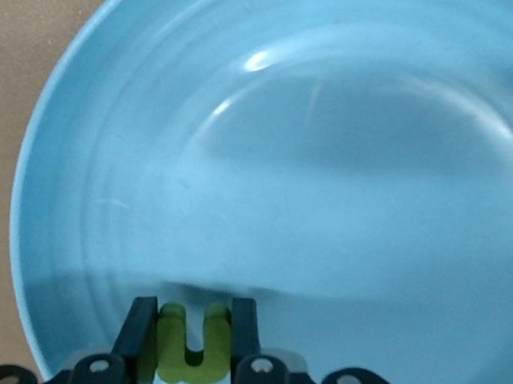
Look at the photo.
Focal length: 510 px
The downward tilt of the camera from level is 75 deg.
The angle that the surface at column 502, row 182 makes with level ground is 2 deg.
